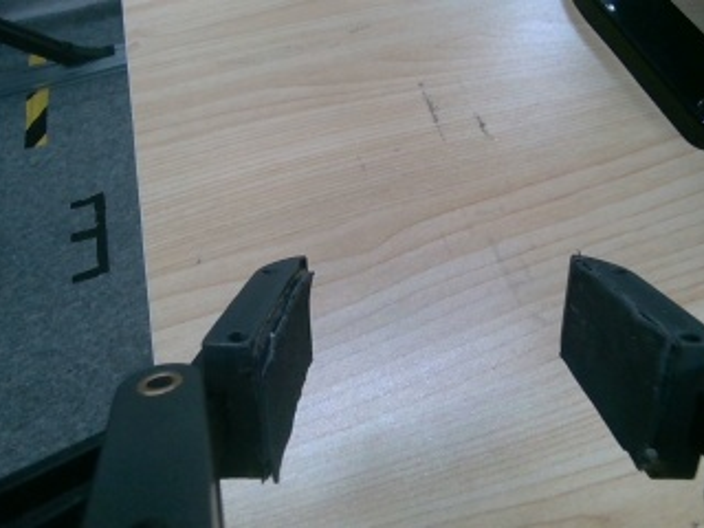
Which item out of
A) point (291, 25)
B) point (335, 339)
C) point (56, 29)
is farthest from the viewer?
point (56, 29)

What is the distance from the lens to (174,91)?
266 mm

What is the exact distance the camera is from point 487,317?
18.8cm

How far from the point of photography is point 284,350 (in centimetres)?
8.4

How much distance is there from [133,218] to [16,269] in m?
0.227

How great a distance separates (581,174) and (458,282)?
0.266 ft

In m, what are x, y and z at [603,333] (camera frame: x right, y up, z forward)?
(0.046, -0.013, 0.084)

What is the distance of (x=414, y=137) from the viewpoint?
234 millimetres

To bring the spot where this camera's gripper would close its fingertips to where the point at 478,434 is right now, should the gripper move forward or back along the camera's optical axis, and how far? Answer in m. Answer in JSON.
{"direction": "forward", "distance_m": 0.056}

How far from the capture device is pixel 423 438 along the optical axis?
0.557 feet

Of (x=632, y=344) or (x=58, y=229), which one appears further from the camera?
(x=58, y=229)

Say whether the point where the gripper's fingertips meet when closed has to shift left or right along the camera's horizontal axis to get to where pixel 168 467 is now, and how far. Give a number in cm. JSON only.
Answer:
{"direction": "left", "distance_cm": 3.8}

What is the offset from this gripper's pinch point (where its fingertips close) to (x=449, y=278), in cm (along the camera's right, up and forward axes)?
(2.3, 0.2, 8.5)

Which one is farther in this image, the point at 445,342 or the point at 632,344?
the point at 445,342

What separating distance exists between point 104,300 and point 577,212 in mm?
878

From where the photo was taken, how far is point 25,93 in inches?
45.85

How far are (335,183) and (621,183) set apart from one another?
13.2 cm

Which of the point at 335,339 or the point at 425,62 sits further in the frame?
the point at 425,62

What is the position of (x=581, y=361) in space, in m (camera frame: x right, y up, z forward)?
(0.047, -0.020, 0.093)

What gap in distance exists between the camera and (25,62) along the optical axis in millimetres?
1212

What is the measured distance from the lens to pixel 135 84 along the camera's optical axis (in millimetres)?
273

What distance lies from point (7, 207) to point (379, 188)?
106.4 cm

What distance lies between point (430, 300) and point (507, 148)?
8.8cm

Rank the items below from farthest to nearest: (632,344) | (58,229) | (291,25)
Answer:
(58,229) → (291,25) → (632,344)

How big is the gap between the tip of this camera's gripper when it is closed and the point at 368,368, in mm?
79

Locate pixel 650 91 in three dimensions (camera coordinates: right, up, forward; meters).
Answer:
(0.151, 0.088, 0.230)

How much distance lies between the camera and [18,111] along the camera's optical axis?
1.139m
